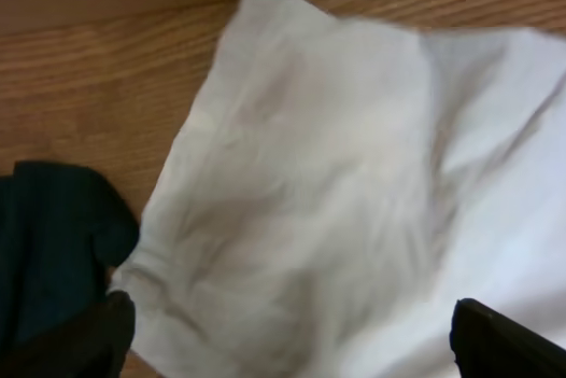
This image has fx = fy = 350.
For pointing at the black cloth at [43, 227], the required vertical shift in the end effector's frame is down.
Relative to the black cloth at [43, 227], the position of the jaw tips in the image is lower.
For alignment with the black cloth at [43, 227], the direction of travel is left.
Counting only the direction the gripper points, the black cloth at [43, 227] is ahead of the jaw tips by 5.0in.
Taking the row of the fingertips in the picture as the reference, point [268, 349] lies below it.
